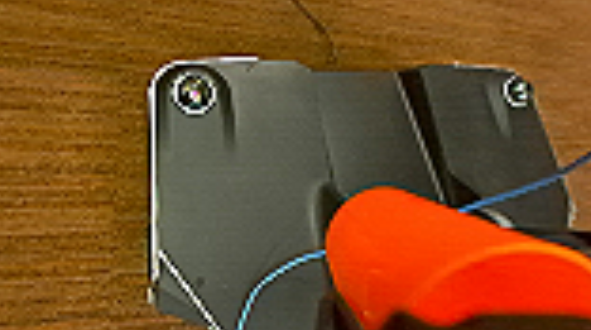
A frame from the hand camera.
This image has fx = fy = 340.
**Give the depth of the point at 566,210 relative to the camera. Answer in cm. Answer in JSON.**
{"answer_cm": 58.1}

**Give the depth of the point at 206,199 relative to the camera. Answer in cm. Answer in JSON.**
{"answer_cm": 41.9}

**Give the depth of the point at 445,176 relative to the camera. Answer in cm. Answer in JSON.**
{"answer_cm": 53.4}

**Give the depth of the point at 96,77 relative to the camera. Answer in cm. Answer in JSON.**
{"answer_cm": 56.1}

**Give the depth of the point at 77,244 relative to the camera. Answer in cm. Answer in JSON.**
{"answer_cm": 60.2}

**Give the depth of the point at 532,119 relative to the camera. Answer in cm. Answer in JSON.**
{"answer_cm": 61.2}

